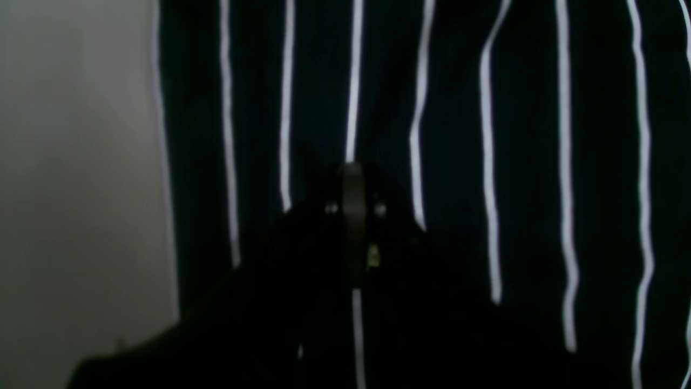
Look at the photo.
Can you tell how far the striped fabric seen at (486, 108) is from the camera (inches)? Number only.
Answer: 5.0
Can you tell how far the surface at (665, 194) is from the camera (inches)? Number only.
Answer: 5.2
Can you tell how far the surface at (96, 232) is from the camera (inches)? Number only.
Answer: 5.3
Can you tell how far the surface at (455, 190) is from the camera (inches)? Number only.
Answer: 5.1
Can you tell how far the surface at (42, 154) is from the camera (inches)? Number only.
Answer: 5.1
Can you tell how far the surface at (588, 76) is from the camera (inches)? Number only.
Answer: 5.0
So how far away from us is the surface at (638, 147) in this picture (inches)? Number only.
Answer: 5.2
